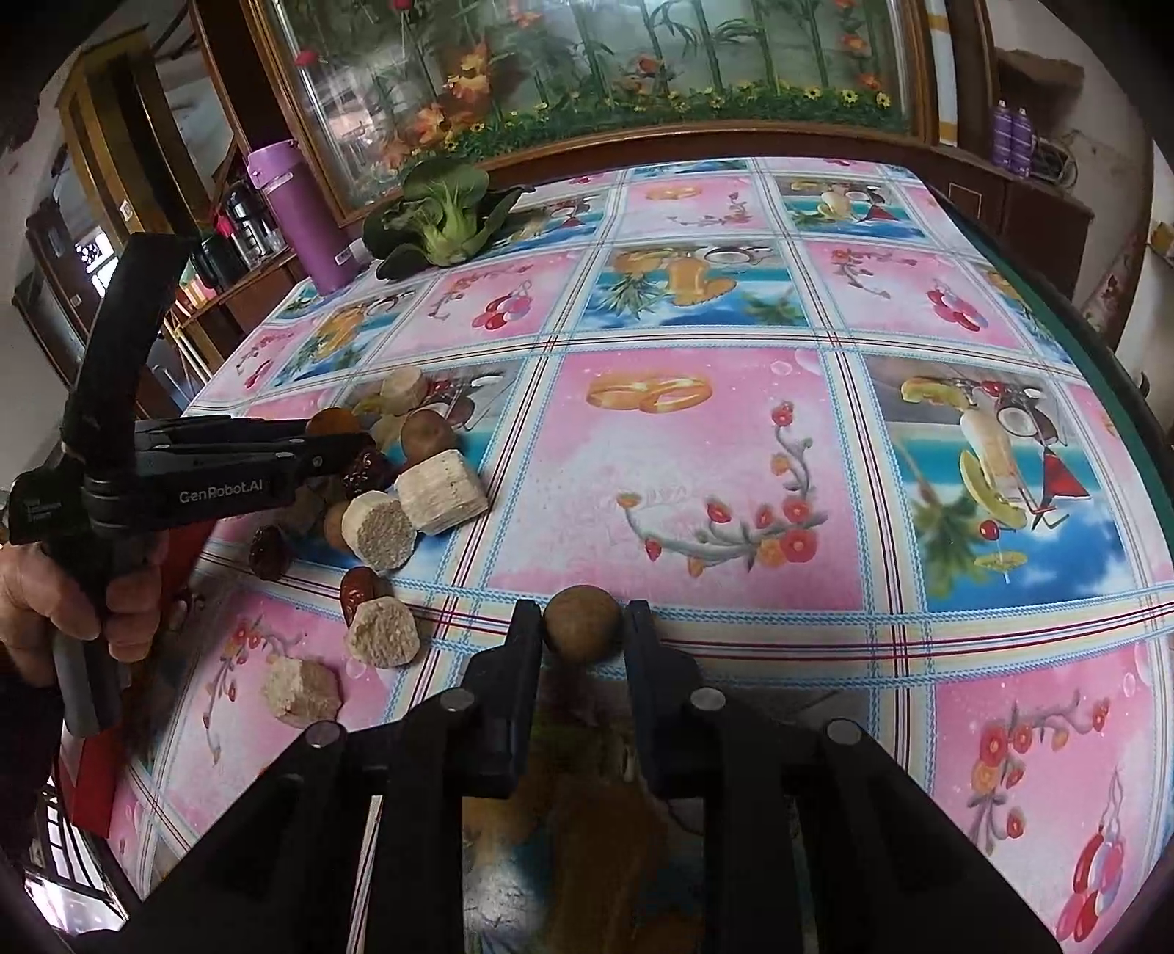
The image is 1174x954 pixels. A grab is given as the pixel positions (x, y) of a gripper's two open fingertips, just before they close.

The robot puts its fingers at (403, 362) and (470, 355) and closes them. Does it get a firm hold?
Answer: No

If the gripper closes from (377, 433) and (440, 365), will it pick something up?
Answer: Yes

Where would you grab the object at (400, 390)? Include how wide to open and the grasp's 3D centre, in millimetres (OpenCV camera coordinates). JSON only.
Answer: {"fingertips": [[372, 421], [445, 373]], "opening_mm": 48, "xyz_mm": [-93, -54, 228]}

